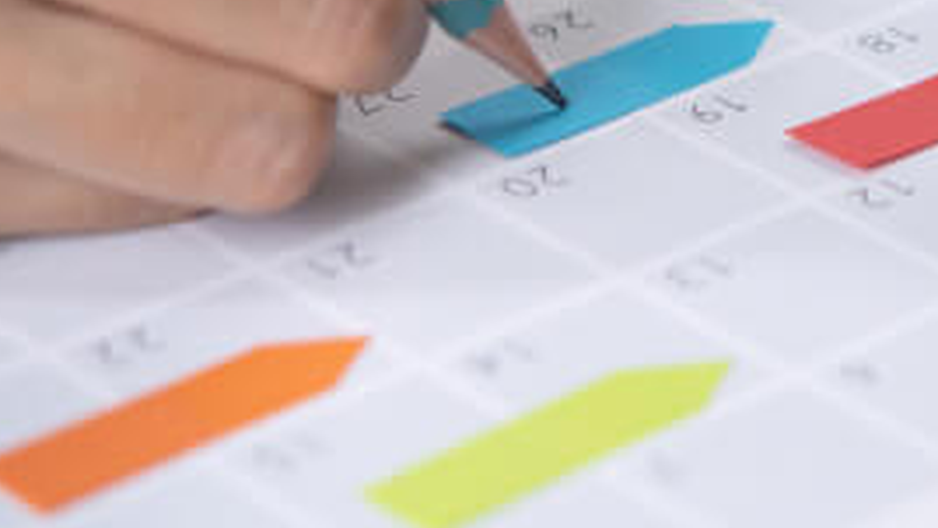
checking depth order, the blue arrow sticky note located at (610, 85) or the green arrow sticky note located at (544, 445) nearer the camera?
The green arrow sticky note
